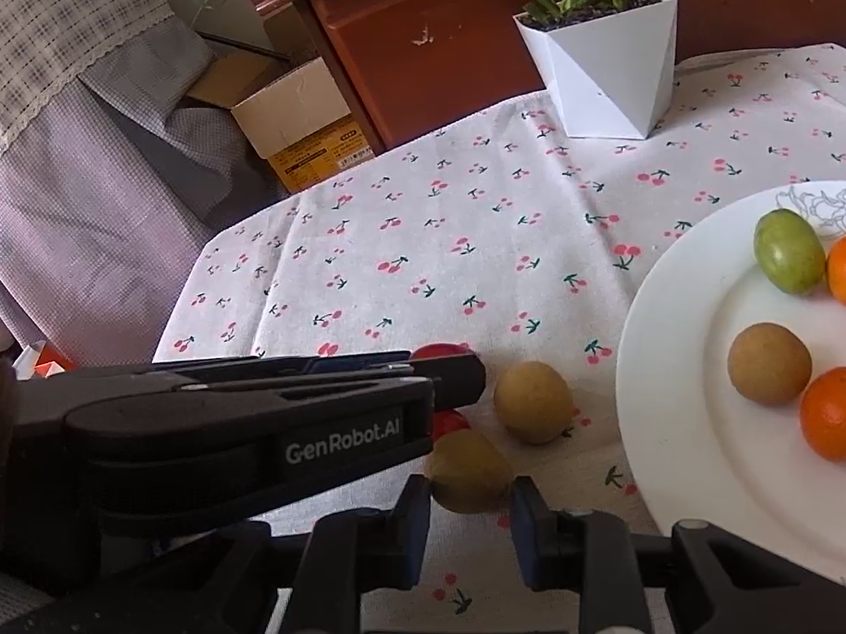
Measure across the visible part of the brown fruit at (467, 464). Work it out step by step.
True span: about 2.4 cm
Edges: (457, 430), (482, 512)
Apparent span = sqrt((482 - 457)^2 + (512 - 430)^2) = 86 px
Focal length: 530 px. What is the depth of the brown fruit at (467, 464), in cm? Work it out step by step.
Distance = focal length * true span / apparent span = 530 * 2.4 / 86 = 14.8 cm
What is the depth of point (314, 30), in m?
0.32
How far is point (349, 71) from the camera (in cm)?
34.3
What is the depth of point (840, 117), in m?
0.24
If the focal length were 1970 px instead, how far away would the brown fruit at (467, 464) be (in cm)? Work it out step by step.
Distance = focal length * true span / apparent span = 1970 * 2.4 / 86 = 55.0 cm
